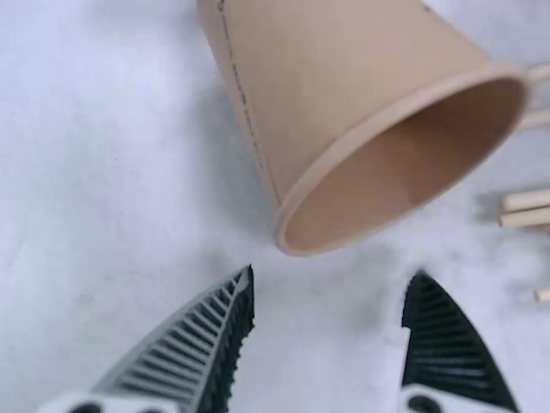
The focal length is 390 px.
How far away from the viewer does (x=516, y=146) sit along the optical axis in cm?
14.7

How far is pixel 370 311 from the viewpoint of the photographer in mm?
149

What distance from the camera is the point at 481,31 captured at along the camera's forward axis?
0.151 meters

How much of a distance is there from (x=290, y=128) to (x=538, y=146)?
4.34 inches

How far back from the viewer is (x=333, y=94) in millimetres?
84

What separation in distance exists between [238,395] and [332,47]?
0.427 ft

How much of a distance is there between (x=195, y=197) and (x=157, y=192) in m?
0.016

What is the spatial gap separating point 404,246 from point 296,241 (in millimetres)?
51

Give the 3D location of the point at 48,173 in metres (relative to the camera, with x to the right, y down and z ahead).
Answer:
(-0.094, -0.012, 0.170)

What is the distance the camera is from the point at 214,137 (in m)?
0.162

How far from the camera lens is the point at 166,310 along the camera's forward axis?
0.159 m

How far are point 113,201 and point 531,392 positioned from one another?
0.579 ft

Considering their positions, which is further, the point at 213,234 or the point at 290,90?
the point at 213,234

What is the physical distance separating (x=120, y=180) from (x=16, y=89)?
64 millimetres

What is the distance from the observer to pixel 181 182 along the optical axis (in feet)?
0.532

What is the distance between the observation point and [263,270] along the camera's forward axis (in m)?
0.156

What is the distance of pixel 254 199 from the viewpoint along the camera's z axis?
15.8 cm

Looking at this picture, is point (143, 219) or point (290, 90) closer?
point (290, 90)

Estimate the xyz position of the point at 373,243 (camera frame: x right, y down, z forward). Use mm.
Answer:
(42, 16, 151)

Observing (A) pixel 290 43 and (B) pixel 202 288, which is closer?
(A) pixel 290 43

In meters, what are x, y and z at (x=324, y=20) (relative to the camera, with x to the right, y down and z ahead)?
(0.013, -0.041, 0.090)
